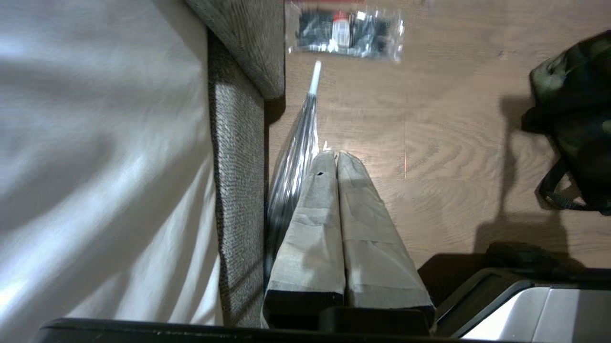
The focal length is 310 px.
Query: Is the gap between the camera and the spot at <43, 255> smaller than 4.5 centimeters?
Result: No.
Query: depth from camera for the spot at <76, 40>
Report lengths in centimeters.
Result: Roughly 11.4 centimeters.
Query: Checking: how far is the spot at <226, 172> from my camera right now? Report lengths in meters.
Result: Roughly 0.301 meters.
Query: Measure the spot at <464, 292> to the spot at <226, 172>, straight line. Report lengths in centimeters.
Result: Roughly 33.5 centimeters.
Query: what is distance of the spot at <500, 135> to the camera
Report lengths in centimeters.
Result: Roughly 58.8 centimeters.
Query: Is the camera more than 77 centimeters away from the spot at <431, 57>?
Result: No.
